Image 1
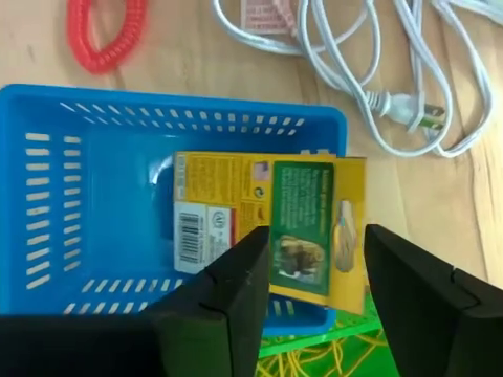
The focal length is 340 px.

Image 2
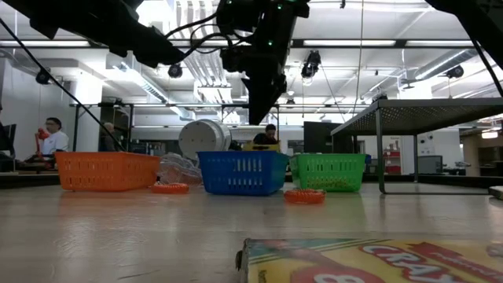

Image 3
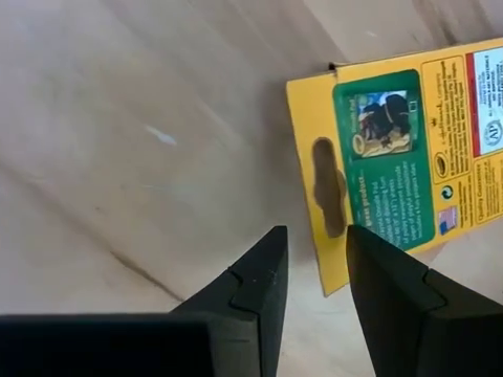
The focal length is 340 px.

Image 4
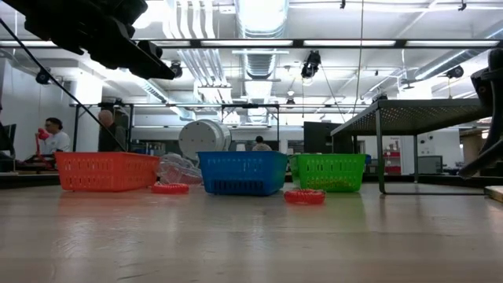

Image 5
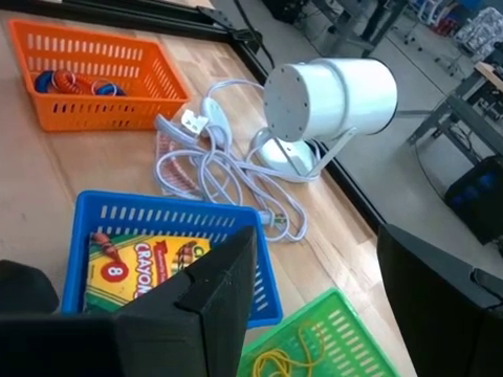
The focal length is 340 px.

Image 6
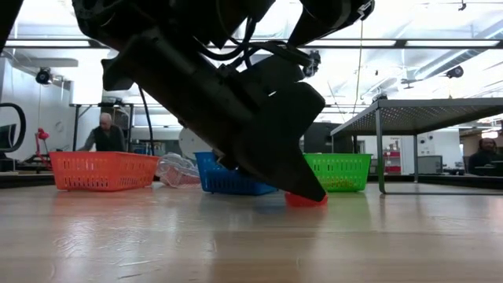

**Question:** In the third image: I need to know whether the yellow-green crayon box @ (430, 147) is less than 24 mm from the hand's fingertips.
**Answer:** no

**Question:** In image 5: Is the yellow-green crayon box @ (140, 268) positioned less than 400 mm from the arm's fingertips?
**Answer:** yes

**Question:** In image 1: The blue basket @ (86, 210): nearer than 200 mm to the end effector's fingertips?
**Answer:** yes

